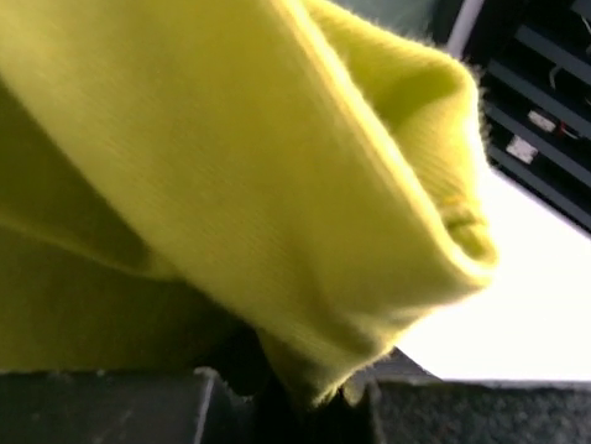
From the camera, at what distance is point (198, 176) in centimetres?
7.3

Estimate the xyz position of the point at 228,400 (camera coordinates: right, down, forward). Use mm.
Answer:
(-5, 14, 38)

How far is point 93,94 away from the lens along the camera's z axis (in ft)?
0.237

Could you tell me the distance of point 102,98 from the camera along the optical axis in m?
0.072

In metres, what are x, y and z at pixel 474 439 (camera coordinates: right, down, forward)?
(0.012, 0.014, 0.031)

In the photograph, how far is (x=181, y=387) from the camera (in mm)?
34

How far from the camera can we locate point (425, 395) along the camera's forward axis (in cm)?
3.3

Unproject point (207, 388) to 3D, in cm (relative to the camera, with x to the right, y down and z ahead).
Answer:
(-0.6, 1.2, 3.4)

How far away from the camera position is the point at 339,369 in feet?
0.257

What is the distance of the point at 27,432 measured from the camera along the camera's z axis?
3.3 centimetres

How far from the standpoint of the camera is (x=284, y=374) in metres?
0.075

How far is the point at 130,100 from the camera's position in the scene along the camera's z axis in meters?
0.072
